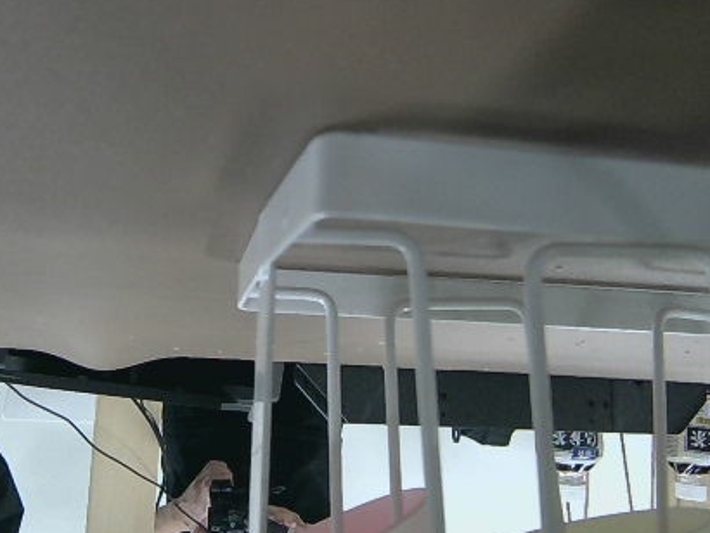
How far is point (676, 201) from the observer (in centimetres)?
14.4

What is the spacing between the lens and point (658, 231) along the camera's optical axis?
0.142 metres

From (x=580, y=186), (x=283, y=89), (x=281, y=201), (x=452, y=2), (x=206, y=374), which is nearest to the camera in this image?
(x=452, y=2)

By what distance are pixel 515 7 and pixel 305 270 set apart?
16.8 centimetres

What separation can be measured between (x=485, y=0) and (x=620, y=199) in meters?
0.060

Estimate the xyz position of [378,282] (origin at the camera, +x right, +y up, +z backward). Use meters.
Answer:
(0.007, -0.005, -0.262)

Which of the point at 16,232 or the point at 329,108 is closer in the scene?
the point at 329,108

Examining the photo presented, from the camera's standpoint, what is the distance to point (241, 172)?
0.156 meters

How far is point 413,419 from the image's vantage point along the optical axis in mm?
676

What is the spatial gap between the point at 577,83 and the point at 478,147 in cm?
2.4

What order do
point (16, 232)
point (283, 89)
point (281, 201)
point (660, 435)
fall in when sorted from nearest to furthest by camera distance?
1. point (283, 89)
2. point (281, 201)
3. point (16, 232)
4. point (660, 435)

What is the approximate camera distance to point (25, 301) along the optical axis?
34.3 cm

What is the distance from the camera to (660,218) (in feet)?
0.466

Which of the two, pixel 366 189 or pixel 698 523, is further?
pixel 698 523

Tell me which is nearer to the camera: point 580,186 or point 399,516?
point 580,186

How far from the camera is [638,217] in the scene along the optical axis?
0.463 feet

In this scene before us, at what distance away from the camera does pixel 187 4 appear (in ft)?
0.305

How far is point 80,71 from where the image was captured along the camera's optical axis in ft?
0.366

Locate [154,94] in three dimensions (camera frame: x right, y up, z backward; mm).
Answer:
(-30, 26, -119)

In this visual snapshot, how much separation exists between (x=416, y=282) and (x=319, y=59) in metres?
0.064

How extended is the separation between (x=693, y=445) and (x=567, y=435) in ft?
0.557

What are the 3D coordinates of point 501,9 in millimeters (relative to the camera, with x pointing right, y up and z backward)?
(17, 30, -94)

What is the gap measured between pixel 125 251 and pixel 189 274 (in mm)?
37
